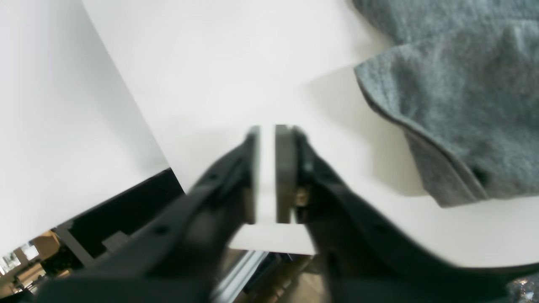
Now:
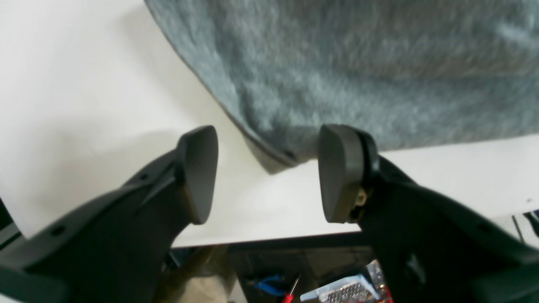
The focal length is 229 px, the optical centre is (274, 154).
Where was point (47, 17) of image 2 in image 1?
[242, 86]
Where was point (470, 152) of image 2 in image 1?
out of view
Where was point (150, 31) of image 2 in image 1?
[328, 93]
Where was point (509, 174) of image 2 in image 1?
out of view
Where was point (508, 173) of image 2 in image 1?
out of view
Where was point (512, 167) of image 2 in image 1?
out of view
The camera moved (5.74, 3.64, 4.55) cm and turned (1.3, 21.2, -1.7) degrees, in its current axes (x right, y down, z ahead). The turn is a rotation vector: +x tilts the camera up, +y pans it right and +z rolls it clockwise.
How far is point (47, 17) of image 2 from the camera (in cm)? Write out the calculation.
Match in image 1: (242, 86)
Lens distortion: too large to triangulate
Depth ≈ 17.2 cm
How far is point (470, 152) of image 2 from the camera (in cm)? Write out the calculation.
Match in image 1: out of view, so can't triangulate
Depth ≈ 12.5 cm
